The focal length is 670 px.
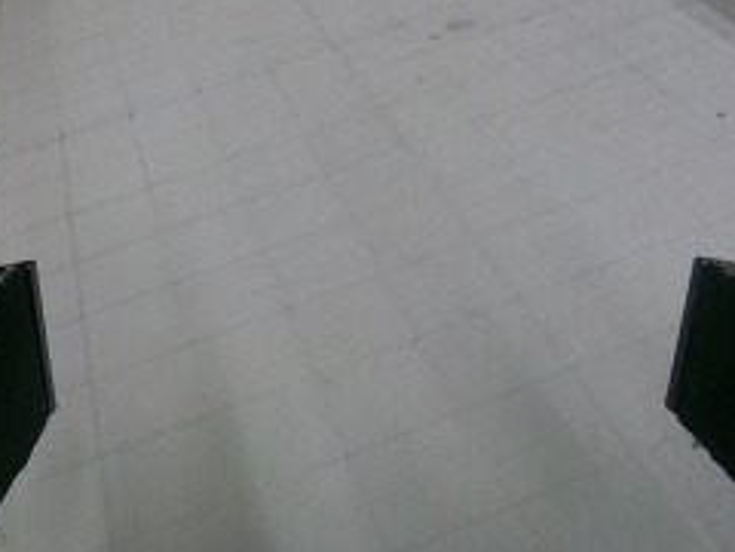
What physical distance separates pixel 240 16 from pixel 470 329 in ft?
0.531

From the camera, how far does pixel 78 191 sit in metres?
0.186

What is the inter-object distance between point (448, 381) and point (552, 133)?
82 mm

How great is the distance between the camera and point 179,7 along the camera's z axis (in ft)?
0.831

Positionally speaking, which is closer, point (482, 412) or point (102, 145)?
point (482, 412)

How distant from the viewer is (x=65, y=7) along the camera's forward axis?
26.5 centimetres

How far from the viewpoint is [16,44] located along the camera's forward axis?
0.249 metres

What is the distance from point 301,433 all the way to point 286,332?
0.082ft

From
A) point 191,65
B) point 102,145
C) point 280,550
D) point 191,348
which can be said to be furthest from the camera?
point 191,65

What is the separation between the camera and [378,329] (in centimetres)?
14.6

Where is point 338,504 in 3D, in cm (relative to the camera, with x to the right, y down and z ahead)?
(-0.6, 4.1, 12.2)

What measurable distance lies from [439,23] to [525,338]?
0.128 meters

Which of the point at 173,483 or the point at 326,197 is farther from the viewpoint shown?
the point at 326,197

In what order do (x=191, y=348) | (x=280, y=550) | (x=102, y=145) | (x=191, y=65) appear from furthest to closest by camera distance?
(x=191, y=65) > (x=102, y=145) > (x=191, y=348) > (x=280, y=550)

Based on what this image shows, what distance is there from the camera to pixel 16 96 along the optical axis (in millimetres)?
224

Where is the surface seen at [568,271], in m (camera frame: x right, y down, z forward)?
(0.043, -0.001, 0.152)

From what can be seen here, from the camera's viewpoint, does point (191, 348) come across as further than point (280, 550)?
Yes

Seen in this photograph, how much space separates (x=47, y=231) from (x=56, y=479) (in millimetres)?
77

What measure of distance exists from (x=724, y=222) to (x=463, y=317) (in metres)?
0.063

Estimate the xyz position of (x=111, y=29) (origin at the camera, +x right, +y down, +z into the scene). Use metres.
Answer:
(-0.100, -0.097, 0.249)

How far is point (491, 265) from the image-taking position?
0.155 m

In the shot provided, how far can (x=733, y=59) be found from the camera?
0.644 feet

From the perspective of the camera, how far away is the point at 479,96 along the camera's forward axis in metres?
0.196
